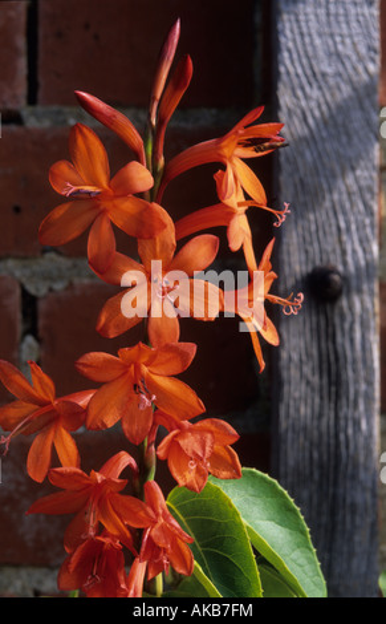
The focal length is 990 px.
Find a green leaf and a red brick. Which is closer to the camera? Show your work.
Green leaf: at (276, 530), depth ≈ 44.3 cm
Red brick: at (74, 332), depth ≈ 55.3 cm
Compare the depths: 44.3 < 55.3
Closer to the camera: green leaf
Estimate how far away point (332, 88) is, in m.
0.51
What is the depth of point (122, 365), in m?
0.36
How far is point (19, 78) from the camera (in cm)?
54.9
